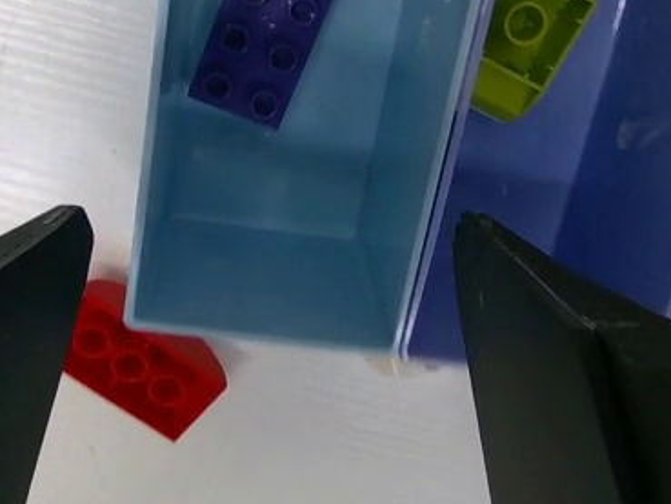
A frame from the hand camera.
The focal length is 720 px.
Does the red lego at [164, 377] lie to the right of the claw here? Answer yes or no.
Answer:
no
If the gripper travels 3 cm the way it's pointing, do its fingertips stop short of the point level with the red lego at [164, 377]? Answer yes or no.
Answer:
no
